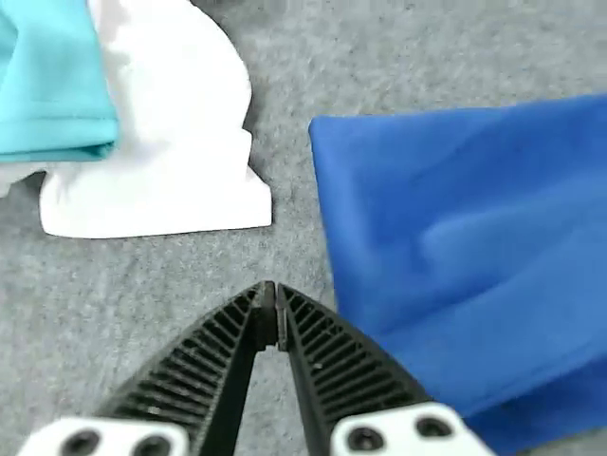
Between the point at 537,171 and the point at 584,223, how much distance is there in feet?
0.110

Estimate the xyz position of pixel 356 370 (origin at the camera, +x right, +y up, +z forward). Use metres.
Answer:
(0.013, -0.031, 0.090)

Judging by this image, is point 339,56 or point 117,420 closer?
point 117,420

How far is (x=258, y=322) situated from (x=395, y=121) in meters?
0.138

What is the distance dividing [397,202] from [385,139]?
0.032 metres

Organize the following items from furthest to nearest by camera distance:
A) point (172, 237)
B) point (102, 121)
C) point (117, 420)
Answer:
1. point (172, 237)
2. point (102, 121)
3. point (117, 420)

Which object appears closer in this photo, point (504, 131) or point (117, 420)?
point (117, 420)

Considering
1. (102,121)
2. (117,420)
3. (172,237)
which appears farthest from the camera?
(172,237)

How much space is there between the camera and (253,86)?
0.758 ft

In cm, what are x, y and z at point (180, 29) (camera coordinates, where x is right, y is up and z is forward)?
(-5.6, 9.8, 22.0)

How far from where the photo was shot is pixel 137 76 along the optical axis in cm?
21.8

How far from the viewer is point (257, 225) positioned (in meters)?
0.214

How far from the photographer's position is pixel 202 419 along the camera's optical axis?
8.0cm

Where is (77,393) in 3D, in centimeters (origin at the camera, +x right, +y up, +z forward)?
(-9.9, -7.9, 19.9)

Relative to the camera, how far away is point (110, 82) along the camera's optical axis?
21.4 centimetres

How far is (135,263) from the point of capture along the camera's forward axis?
0.693 feet

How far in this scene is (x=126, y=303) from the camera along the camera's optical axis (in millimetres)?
207

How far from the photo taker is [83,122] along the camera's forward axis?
0.572 ft

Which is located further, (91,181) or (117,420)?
(91,181)

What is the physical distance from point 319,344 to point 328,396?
1.8cm

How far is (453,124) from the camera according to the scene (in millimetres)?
217

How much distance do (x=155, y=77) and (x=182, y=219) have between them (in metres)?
0.075

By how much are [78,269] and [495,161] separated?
21.3 centimetres
